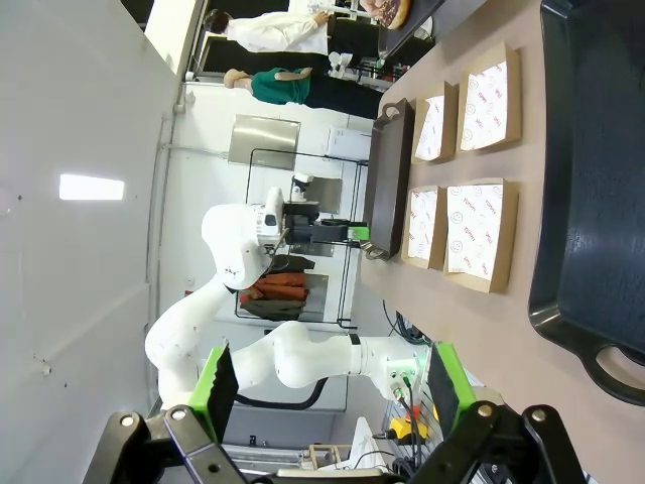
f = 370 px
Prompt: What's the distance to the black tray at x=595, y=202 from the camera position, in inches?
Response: The camera is 11.0 inches from the black tray at x=595, y=202.

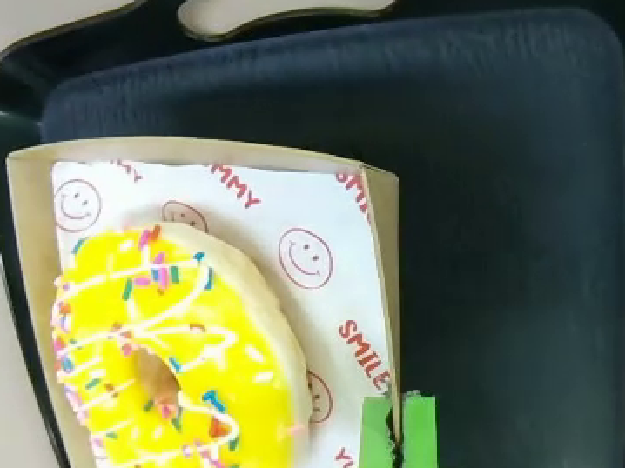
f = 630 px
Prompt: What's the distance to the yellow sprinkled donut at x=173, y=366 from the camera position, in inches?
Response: The camera is 6.2 inches from the yellow sprinkled donut at x=173, y=366.

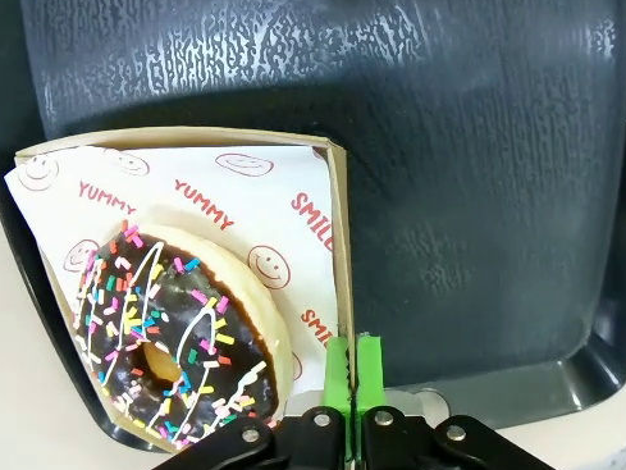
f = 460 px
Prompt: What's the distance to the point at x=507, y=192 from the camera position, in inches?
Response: The camera is 7.2 inches from the point at x=507, y=192.

